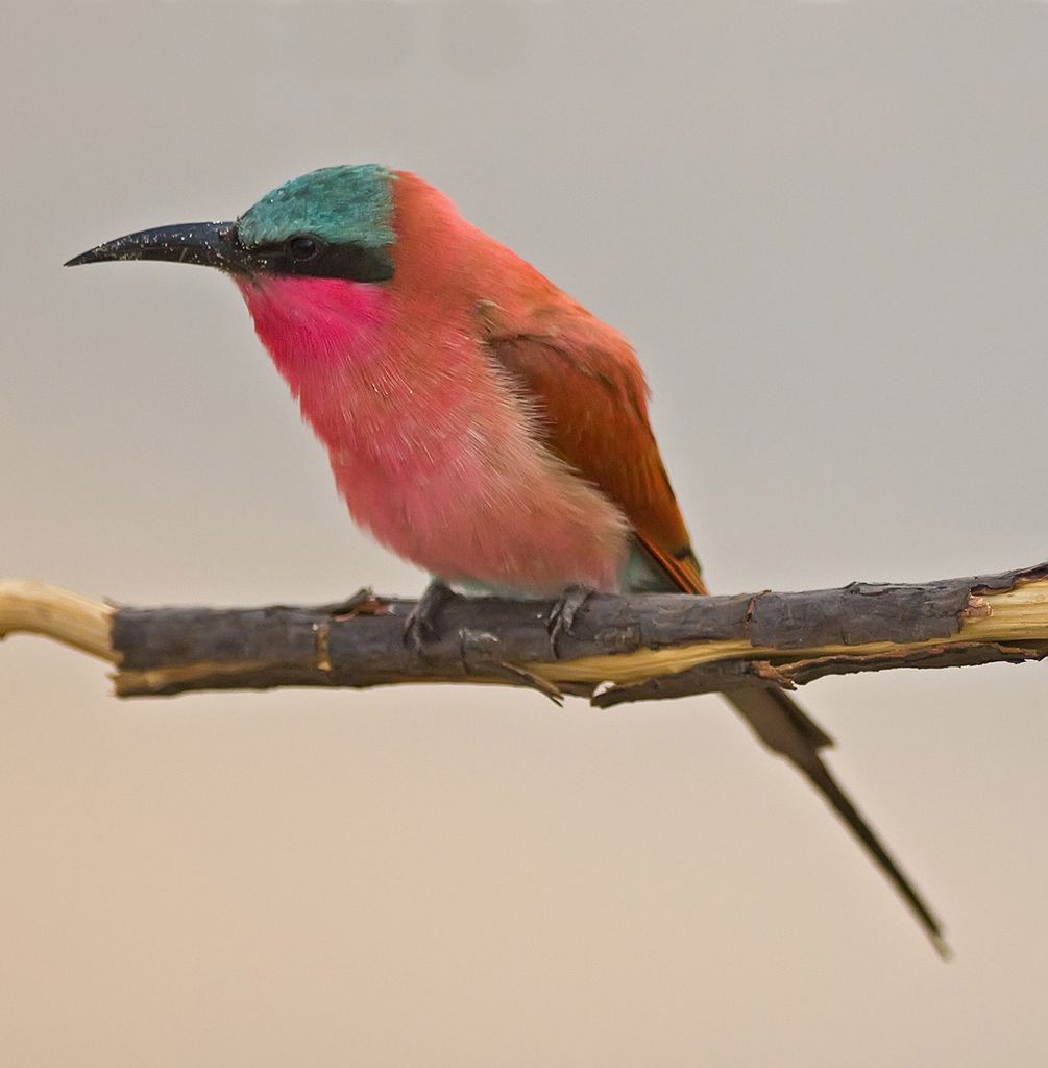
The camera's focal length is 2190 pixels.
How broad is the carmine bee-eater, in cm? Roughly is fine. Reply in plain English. The estimated width of the carmine bee-eater is 7 centimetres.
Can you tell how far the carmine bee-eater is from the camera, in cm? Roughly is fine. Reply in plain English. The camera is separated from the carmine bee-eater by 49 centimetres.
